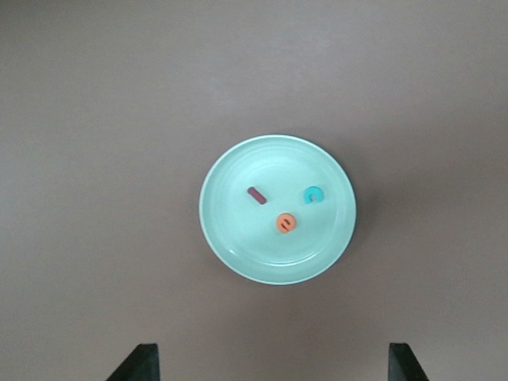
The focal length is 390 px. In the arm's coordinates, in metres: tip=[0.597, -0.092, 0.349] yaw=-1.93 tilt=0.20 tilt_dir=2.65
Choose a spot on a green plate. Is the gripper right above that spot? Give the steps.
Green plate: at (284, 165)
Going straight down, the gripper lands at: (298, 177)
Offset right in the image ≈ -0.017 m
Offset up in the image ≈ 0.015 m
Image right, in the arm's axes = (cos(yaw), sin(yaw)) = (cos(-1.93), sin(-1.93)) = (-0.352, -0.936)
Image up, in the arm's axes = (-sin(yaw), cos(yaw)) = (0.936, -0.352)
Move = offset right × image right + offset up × image up = -0.017 × (-0.352, -0.936) + 0.015 × (0.936, -0.352) = (0.020, 0.011) m
New position = tip + move = (0.597, -0.092) + (0.020, 0.011) = (0.617, -0.081) m
Distance to move = √(0.020² + 0.011²) = 0.023 m
Lined up (within 0.02 m)? 0.023 ≥ 0.02, so no
